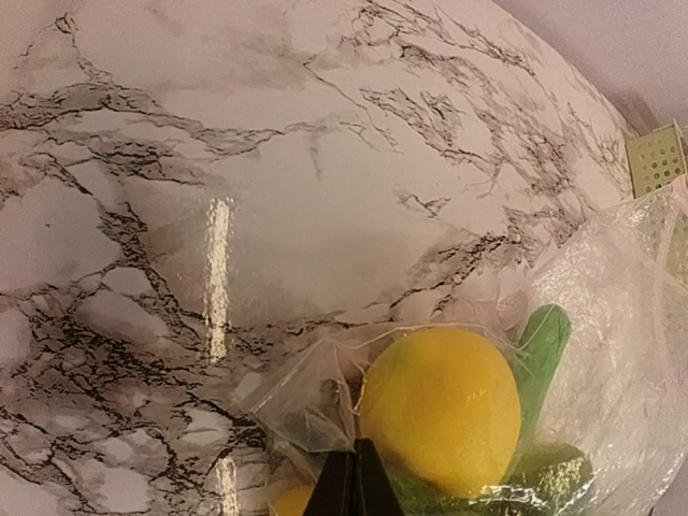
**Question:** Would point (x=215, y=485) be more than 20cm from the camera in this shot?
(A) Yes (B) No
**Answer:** B

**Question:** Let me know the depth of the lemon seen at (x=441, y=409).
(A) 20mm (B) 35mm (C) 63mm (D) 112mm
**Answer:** D

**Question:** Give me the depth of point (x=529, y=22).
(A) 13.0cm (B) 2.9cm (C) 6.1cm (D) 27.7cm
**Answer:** D

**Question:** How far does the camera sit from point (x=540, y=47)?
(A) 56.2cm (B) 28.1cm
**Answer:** B

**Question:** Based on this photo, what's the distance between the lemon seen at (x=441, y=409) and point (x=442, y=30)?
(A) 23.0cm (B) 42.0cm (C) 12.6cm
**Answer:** A

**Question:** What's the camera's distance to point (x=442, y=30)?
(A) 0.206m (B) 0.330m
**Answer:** A

